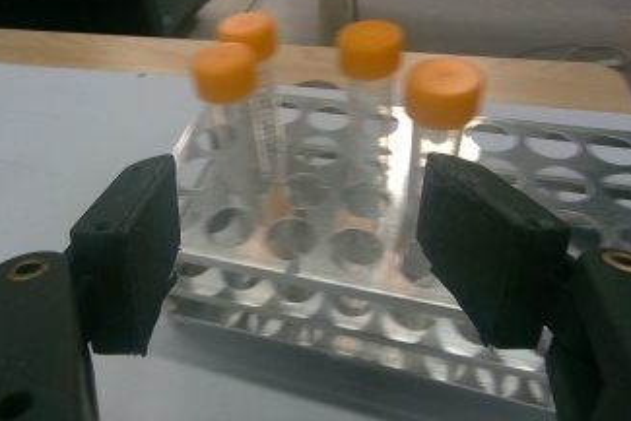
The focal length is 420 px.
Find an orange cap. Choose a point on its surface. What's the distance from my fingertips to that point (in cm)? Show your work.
Where the fingertips would meet: pixel (302, 212), depth ≈ 11.2 cm
Orange cap: pixel (371, 37), depth ≈ 13.4 cm
Ahead = object depth - fingertip depth = 13.4 - 11.2 = 2.2 cm
Right of the fingertips ≈ 2.4 cm
Down from the fingertips ≈ -5.4 cm
Distance = sqrt(ahead^2 + right^2 + down^2) = sqrt(2.2^2 + 2.4^2 + (-5.4)^2) = 6.3 cm
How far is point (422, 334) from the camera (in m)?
0.151
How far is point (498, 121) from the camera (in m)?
0.189
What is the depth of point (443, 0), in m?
1.936
